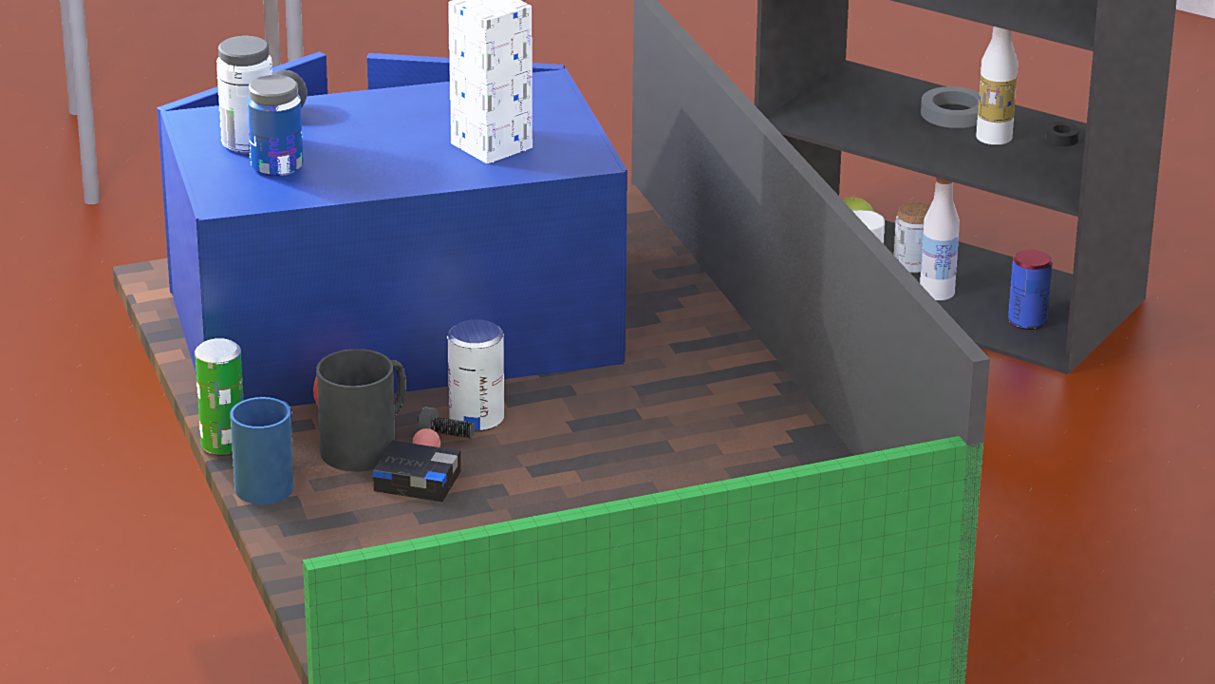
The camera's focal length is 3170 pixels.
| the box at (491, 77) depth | 3.8 m. |
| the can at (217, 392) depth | 3.7 m. |
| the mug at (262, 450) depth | 3.6 m. |
